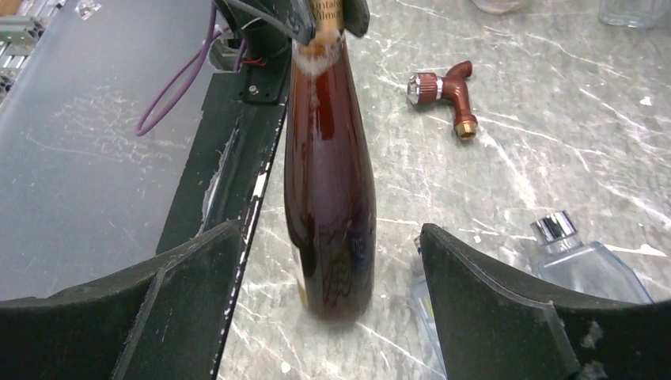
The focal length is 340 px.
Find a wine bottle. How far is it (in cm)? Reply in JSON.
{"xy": [329, 186], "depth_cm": 23.5}
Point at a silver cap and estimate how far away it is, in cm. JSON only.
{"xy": [553, 227], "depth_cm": 30.0}
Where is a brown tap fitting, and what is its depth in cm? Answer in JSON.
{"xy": [432, 87], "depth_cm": 41.1}
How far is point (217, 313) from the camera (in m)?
0.124
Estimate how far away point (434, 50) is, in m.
0.469
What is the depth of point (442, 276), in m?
0.114
